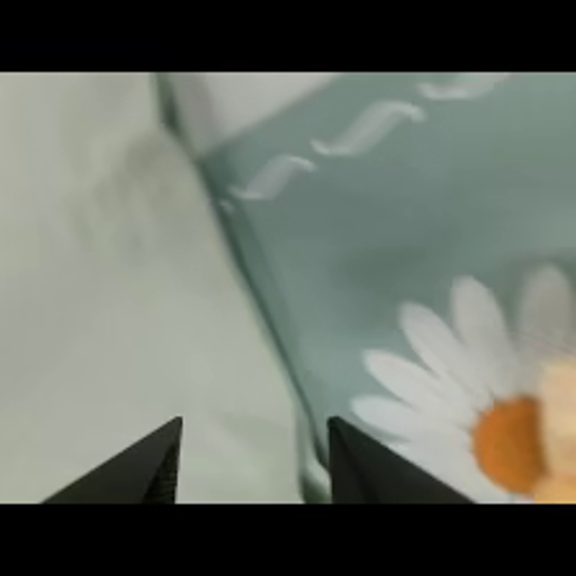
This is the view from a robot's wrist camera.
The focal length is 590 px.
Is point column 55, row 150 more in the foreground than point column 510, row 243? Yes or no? No.
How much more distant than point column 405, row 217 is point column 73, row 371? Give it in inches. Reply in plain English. About 5.2 inches further away.
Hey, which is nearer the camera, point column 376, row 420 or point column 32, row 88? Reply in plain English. Point column 376, row 420, it seems.
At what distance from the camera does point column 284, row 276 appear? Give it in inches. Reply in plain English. Point column 284, row 276 sits about 8.5 inches away.
